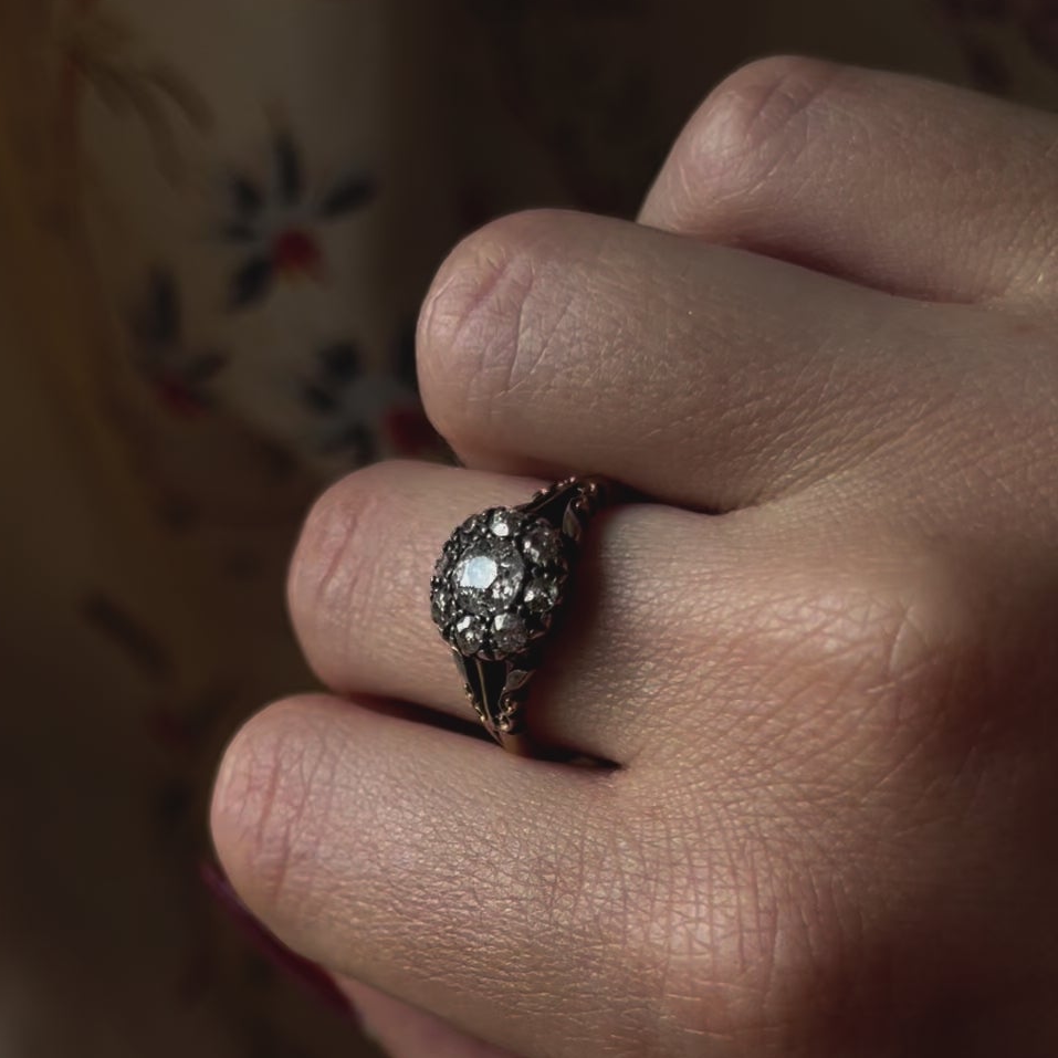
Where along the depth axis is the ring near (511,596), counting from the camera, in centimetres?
17.1
